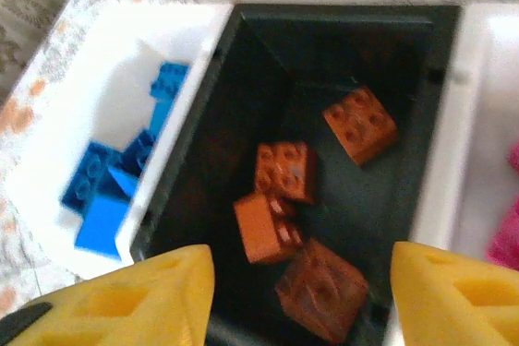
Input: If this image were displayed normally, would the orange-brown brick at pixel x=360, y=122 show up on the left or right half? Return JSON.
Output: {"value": "right"}
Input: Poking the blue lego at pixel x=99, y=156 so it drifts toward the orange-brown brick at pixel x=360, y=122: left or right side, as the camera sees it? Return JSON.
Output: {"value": "left"}
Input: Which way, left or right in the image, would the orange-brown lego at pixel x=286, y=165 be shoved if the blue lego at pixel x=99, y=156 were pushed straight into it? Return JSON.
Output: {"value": "right"}
